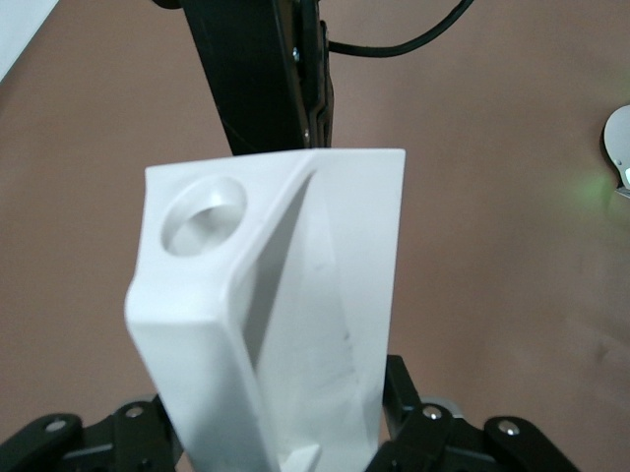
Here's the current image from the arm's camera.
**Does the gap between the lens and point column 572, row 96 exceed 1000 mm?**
no

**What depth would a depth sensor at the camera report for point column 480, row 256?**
~608 mm

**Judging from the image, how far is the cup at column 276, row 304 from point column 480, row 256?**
~574 mm

